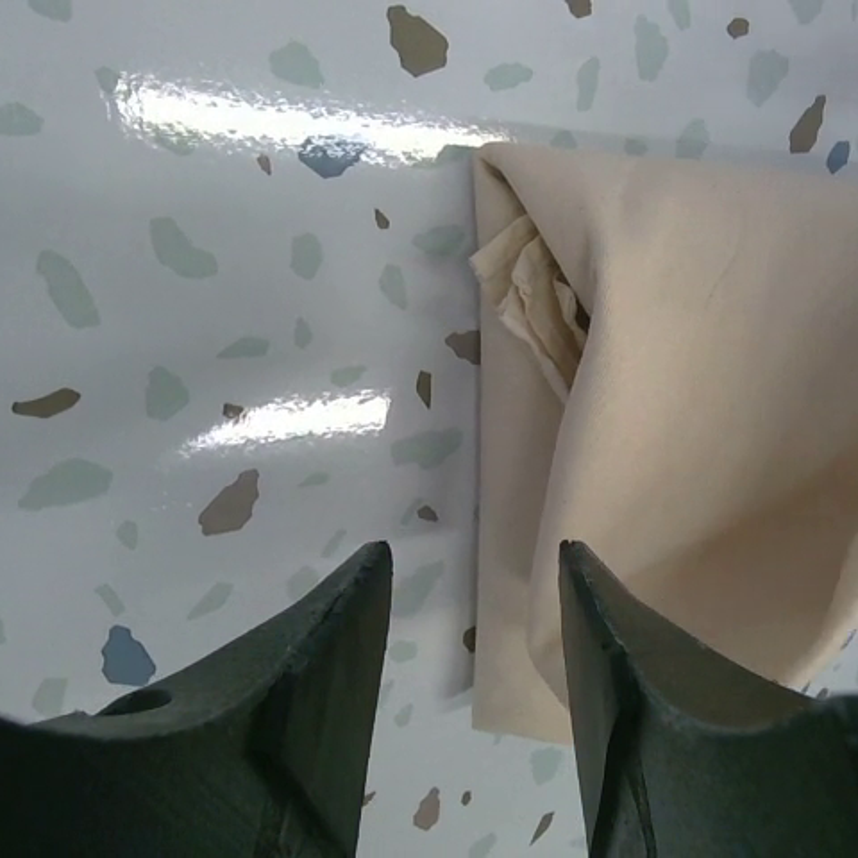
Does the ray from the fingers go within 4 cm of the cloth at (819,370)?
Nope.
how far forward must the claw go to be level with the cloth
Roughly 7.4 cm.
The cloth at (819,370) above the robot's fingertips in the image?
Yep.
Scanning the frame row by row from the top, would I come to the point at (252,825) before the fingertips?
Nope.
